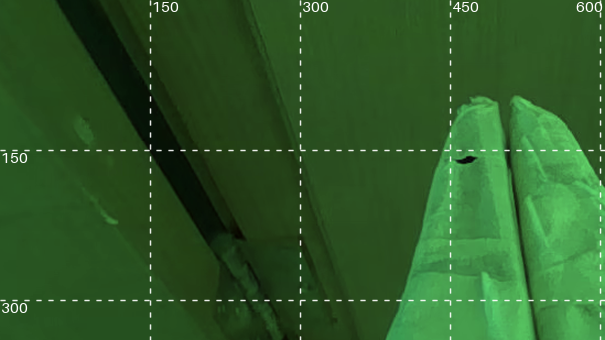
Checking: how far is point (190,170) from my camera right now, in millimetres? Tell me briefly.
The depth of point (190,170) is 440 mm.
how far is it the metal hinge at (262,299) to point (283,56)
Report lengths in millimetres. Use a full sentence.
The vector from the metal hinge at (262,299) to point (283,56) has a length of 278 mm.
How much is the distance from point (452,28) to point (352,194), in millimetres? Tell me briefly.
Between point (452,28) and point (352,194), the distance is 142 mm.
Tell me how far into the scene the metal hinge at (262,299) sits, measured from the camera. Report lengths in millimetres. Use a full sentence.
The image puts the metal hinge at (262,299) at a depth of 570 mm.
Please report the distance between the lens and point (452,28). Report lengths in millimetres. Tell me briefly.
Point (452,28) has a depth from the camera of 317 mm.
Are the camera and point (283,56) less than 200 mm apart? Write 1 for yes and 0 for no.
0
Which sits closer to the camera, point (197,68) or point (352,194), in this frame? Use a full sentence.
When point (197,68) and point (352,194) are compared by distance to the camera, the closer is point (197,68).
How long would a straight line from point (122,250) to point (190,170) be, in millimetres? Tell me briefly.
Straight-line distance, point (122,250) to point (190,170): 79 mm.
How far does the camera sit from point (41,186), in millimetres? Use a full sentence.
The estimated depth of point (41,186) from the camera is 330 mm.
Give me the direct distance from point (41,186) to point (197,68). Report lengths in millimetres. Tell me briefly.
The distance from point (41,186) to point (197,68) is 90 mm.
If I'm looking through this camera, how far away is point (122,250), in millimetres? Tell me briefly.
Measured from the camera, point (122,250) is 375 mm away.
